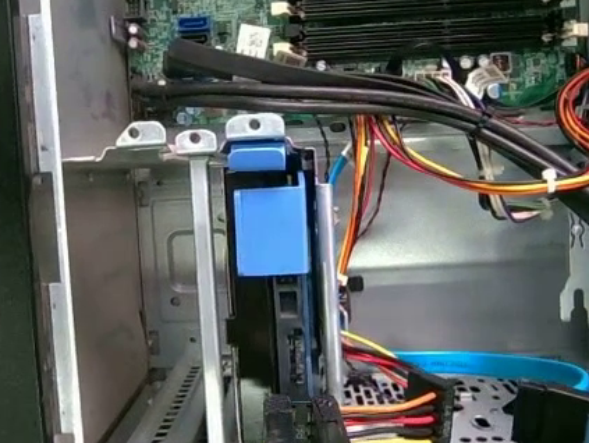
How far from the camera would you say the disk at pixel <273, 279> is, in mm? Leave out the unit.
170

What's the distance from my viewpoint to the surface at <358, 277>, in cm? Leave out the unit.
32.6

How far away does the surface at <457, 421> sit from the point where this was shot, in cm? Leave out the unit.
26.9

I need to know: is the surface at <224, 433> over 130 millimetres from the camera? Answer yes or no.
yes

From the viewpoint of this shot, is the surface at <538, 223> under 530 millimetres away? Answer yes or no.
yes

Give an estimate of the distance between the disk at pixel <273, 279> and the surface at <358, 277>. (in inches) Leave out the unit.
6.4

